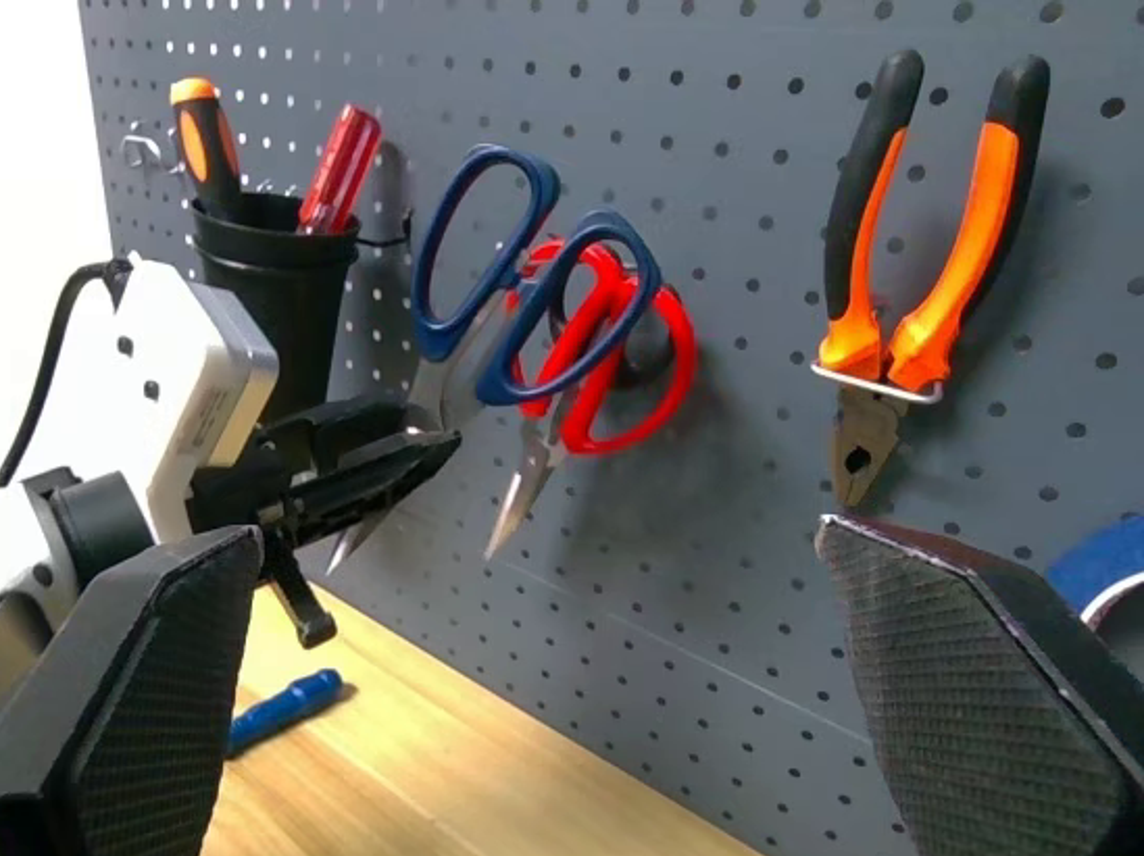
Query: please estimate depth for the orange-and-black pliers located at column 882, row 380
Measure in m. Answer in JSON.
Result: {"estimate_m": 0.306}
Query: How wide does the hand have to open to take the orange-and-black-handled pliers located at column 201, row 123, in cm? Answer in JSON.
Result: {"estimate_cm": 2.3}
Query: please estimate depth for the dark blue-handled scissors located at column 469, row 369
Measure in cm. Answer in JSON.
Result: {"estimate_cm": 33.4}
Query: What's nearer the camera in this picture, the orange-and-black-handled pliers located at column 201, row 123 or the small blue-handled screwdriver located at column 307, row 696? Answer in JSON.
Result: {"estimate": "orange-and-black-handled pliers"}
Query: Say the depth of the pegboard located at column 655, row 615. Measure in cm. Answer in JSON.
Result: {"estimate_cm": 44.2}
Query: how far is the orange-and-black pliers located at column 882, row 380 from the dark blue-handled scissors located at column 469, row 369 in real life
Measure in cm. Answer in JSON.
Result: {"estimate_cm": 15.8}
